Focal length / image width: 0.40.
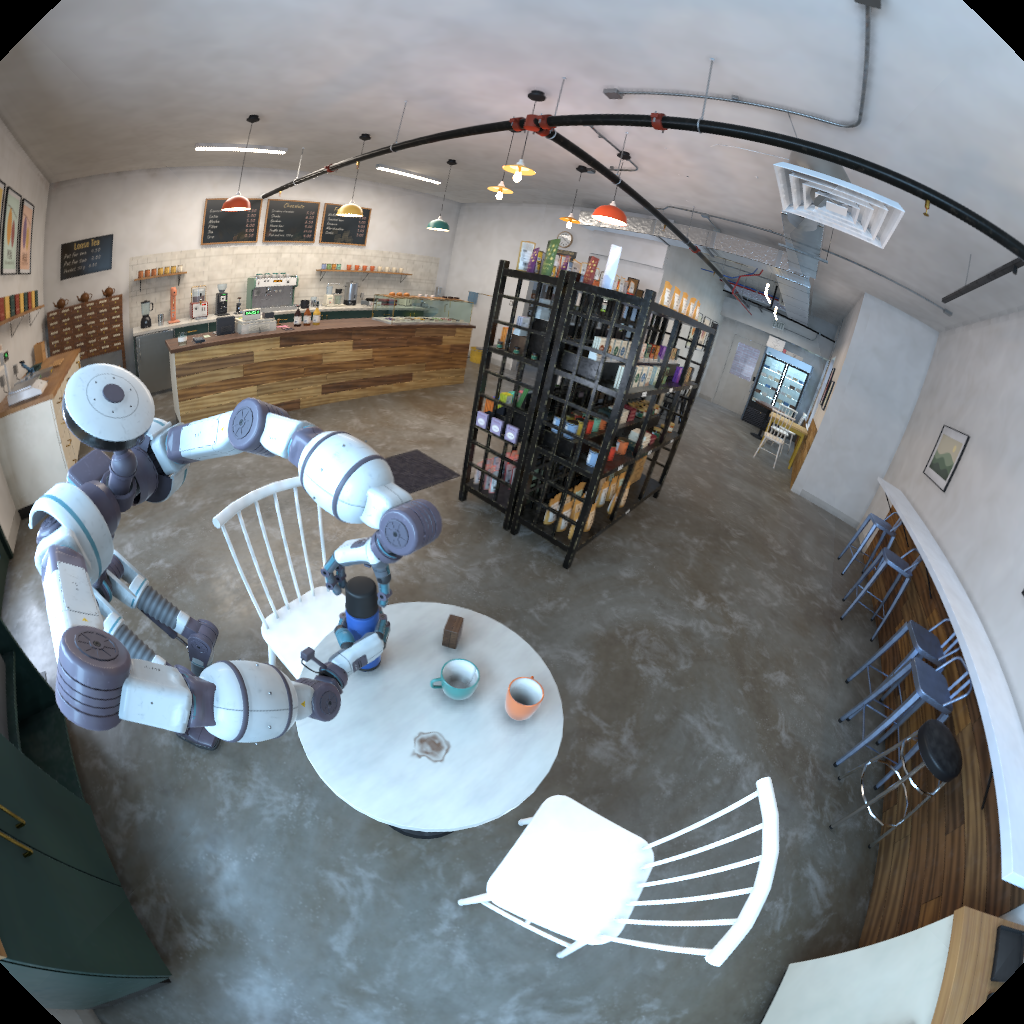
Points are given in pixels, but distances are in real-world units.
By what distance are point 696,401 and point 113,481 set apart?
10469mm

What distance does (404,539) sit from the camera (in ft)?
2.086

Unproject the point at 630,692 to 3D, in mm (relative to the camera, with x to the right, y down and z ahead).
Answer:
(599, 913, 1885)

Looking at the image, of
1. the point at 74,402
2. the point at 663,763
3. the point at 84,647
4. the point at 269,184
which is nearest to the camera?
the point at 84,647

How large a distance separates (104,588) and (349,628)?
93.3 centimetres

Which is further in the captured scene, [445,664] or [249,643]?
[249,643]

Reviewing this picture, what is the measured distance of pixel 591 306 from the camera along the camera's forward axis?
1.982m

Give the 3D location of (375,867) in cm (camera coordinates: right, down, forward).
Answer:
(-47.1, 122.6, 98.7)

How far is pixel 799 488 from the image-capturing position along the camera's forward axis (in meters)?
5.100

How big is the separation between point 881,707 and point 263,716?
350.1 centimetres

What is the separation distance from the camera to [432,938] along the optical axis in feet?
2.629

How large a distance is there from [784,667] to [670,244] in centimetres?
552.9

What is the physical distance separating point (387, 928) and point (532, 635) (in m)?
1.579

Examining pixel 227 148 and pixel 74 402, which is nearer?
pixel 74 402

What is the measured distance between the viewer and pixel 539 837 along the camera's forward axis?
86.9 cm

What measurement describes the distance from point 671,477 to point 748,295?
652.9 cm

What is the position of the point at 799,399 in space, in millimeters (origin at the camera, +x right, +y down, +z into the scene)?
(6631, -2595, 7628)

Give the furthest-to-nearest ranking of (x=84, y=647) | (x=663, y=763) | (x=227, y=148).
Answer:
(x=227, y=148)
(x=663, y=763)
(x=84, y=647)

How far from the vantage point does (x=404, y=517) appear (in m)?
0.627

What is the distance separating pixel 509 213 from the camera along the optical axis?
6182 millimetres

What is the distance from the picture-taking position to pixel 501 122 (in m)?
1.753

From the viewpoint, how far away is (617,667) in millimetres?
2017

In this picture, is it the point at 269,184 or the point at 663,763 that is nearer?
the point at 663,763
